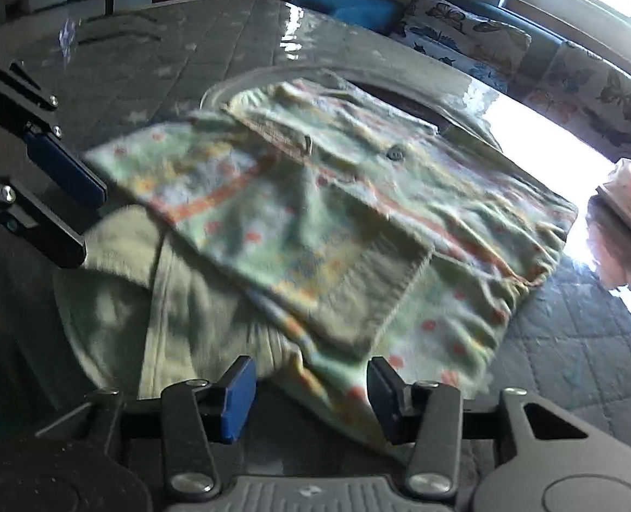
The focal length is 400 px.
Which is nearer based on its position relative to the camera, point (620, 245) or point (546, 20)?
point (620, 245)

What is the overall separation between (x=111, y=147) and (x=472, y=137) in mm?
346

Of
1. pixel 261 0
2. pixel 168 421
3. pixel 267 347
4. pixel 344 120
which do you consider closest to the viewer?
pixel 168 421

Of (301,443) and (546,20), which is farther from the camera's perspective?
(546,20)

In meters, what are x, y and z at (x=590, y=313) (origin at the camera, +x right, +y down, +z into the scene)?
(0.215, 0.043, 0.261)

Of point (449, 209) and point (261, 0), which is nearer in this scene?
point (449, 209)

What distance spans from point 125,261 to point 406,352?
155 millimetres

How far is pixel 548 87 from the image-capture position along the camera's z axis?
4.872 ft

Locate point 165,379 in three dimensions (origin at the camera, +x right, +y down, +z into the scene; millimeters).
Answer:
(-66, 54, 165)

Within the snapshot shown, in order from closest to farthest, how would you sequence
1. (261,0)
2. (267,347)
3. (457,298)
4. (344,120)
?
(267,347)
(457,298)
(344,120)
(261,0)

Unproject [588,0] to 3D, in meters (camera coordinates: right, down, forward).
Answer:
(1.674, -1.578, 1.675)

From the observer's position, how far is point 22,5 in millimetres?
2842

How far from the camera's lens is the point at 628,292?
289mm

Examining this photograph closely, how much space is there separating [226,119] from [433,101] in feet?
0.97

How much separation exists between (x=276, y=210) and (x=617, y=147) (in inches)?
70.43

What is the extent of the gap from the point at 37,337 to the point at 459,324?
0.24 m

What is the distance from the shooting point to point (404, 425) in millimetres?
89

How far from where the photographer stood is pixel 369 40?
64.0cm

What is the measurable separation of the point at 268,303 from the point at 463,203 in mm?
207

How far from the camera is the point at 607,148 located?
1374 mm

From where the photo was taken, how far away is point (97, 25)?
1.710ft

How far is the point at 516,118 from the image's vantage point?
0.52 meters

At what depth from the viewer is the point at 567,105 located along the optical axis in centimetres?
143.9
